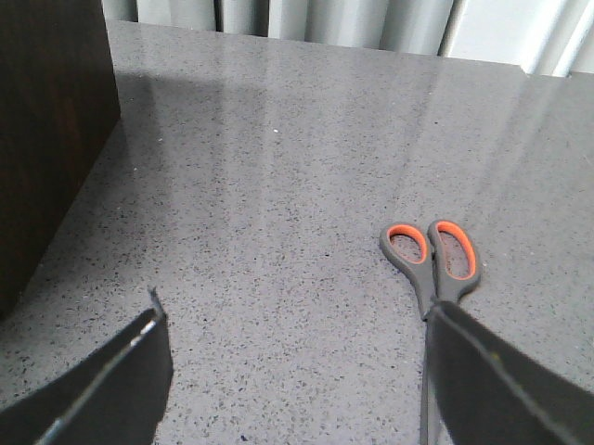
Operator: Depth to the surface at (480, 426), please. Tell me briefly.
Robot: It's 8.9 centimeters away.
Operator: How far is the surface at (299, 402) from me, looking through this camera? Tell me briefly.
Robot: It's about 27.2 centimeters away.
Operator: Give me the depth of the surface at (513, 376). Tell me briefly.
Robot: Somewhere near 7.9 centimeters.
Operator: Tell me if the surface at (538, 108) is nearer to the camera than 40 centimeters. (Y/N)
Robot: N
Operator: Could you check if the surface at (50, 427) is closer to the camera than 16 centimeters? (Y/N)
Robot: Y
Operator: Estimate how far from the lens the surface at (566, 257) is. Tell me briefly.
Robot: 38.8 centimeters, roughly.
